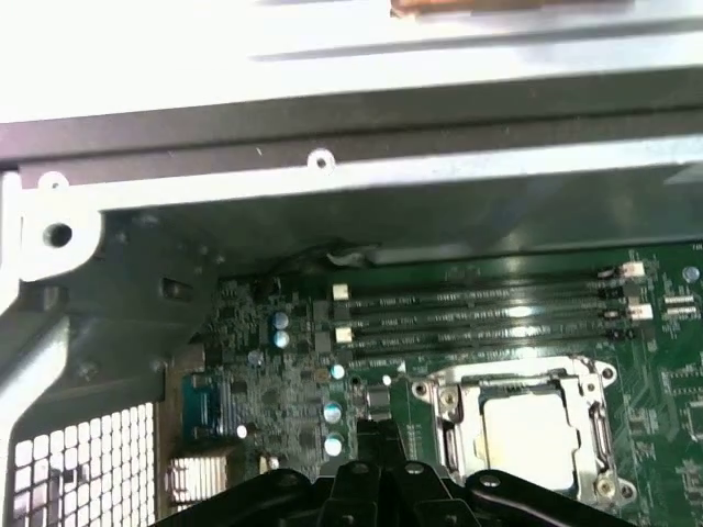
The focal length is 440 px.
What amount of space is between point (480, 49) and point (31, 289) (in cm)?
27.3

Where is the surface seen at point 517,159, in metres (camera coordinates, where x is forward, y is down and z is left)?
(0.080, -0.020, -0.031)

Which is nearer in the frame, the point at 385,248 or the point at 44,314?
the point at 44,314

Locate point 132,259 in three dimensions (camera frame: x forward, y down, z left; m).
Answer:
(0.117, -0.003, 0.060)

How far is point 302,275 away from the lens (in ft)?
0.747

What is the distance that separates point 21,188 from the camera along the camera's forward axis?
3.20 inches

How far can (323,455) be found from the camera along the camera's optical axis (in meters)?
0.212

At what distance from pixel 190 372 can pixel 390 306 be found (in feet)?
0.347

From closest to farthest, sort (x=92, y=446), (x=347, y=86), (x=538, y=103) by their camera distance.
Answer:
(x=538, y=103), (x=92, y=446), (x=347, y=86)

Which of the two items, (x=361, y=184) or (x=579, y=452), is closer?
(x=361, y=184)

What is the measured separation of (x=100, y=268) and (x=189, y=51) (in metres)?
0.219

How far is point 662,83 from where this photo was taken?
3.11 inches

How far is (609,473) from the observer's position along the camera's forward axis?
204mm

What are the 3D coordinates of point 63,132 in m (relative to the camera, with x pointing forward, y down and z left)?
(0.081, -0.026, 0.054)

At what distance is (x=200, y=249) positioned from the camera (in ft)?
0.517

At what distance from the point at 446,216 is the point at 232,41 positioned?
0.657 feet

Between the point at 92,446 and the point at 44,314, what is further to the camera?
the point at 92,446

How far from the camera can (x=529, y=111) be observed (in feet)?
0.261

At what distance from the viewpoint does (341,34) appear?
0.271 m

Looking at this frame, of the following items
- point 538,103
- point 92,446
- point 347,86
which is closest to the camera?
point 538,103

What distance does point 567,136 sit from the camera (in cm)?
8.0

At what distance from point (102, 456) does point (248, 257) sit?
0.090 meters

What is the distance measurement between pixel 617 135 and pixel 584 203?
0.073m
